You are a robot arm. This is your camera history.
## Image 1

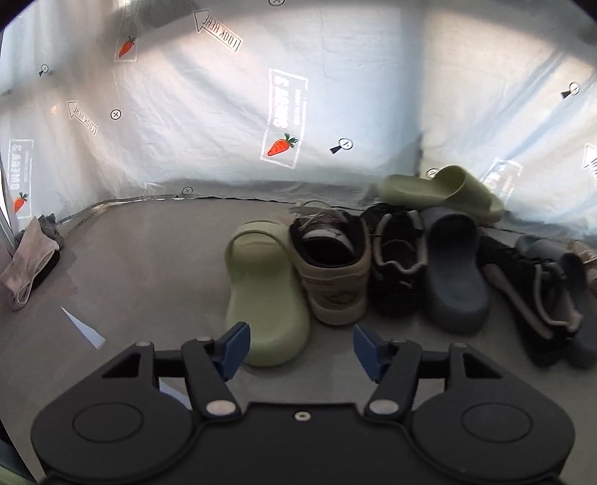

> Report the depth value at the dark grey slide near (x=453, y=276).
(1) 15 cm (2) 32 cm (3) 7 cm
2
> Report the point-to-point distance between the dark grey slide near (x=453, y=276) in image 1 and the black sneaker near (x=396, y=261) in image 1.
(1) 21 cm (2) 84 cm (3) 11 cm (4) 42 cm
3
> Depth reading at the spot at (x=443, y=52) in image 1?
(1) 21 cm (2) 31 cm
2
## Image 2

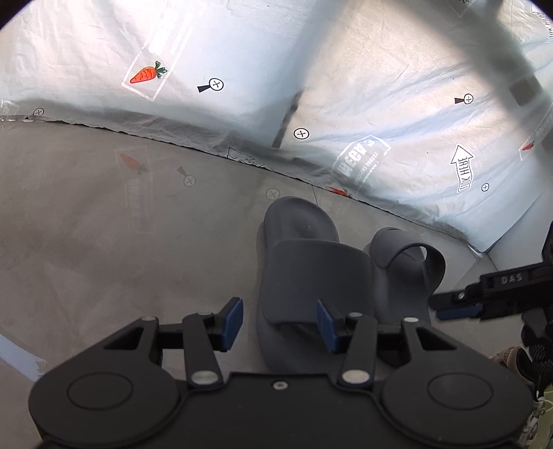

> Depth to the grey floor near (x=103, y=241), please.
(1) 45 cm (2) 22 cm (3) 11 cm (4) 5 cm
2
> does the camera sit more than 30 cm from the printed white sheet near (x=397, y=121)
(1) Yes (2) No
1
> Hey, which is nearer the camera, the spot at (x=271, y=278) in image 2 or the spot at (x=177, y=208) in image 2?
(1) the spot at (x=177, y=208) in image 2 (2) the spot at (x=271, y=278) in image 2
2
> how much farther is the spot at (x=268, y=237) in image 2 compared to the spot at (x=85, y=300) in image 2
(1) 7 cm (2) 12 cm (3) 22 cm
2
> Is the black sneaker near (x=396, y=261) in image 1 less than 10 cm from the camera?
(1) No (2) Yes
1
